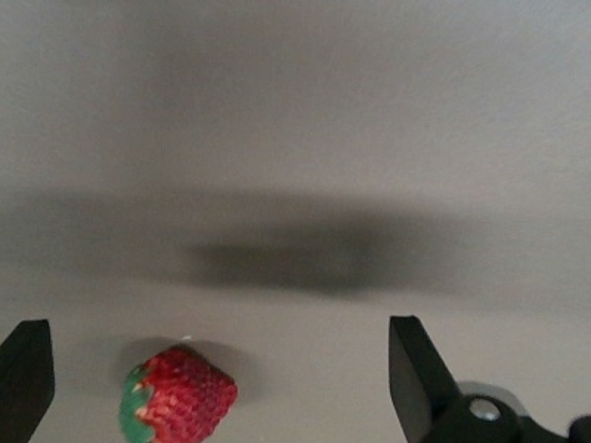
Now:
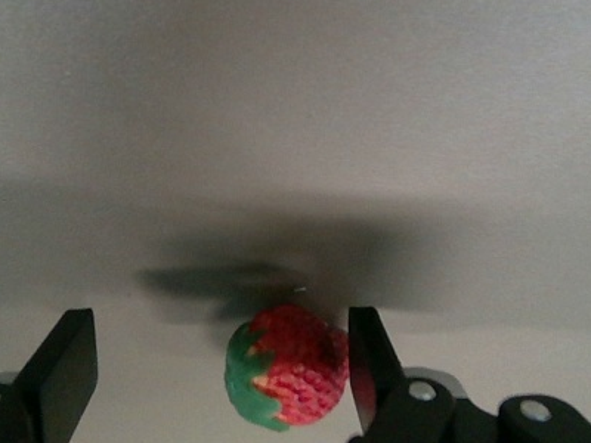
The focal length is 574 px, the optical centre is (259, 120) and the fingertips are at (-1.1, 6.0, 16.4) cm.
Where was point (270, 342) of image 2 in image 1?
[152, 381]
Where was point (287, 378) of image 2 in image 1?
[162, 410]
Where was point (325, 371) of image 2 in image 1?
[195, 404]
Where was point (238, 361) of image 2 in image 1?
[127, 395]
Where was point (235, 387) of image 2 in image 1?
[122, 416]
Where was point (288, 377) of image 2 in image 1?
[163, 409]
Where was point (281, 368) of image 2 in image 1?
[157, 402]
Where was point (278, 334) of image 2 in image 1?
[160, 374]
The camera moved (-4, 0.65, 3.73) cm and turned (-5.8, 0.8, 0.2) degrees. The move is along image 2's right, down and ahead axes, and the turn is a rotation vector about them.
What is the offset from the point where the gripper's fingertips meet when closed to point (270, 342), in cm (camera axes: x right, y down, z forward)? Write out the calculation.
In image 1: (152, 381)
Lens distortion: small
Without the rotation = (152, 381) rotated by (5.8, -0.8, -0.2) degrees = (149, 315)
Parallax in x = 149 − 270 = -121 px
Pixels from centre = 149 − 259 = -110 px
Depth = (focal length × move right − pixels from centre × move ahead) / parallax = (574 × (-4) − (-110) × 3.73) / (-121) = (-2296 − (-410.3)) / (-121) = -1885.7 / (-121) = 15.6 cm
Right of the camera = (x − centre x) × depth / focal length = (270 − 259) × 15.6 / 574 = 0.3 cm
Down from the camera = (y − centre y) × depth / focal length = (342 − 120) × 15.6 / 574 = 6.0 cm
Offset = (right, down, depth) − fingertips = (0.3, 6.0, 15.6) − (-1.1, 6.0, 16.4) = (1.4, 0.0, -0.8) cm
Between the fingers? yes
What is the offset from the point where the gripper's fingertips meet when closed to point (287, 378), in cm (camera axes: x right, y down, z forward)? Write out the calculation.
In image 1: (162, 410)
Lens distortion: small
Without the rotation = (162, 410) rotated by (5.8, -0.8, -0.2) degrees = (159, 341)
Parallax in x = 159 − 287 = -128 px
Pixels from centre = 159 − 259 = -100 px
Depth = (focal length × move right − pixels from centre × move ahead) / parallax = (574 × (-4) − (-100) × 3.73) / (-128) = (-2296 − (-373)) / (-128) = -1923 / (-128) = 15.0 cm
Right of the camera = (x − centre x) × depth / focal length = (287 − 259) × 15.0 / 574 = 0.7 cm
Down from the camera = (y − centre y) × depth / focal length = (378 − 120) × 15.0 / 574 = 6.7 cm
Offset = (right, down, depth) − fingertips = (0.7, 6.7, 15.0) − (-1.1, 6.0, 16.4) = (1.8, 0.7, -1.4) cm
Between the fingers? yes
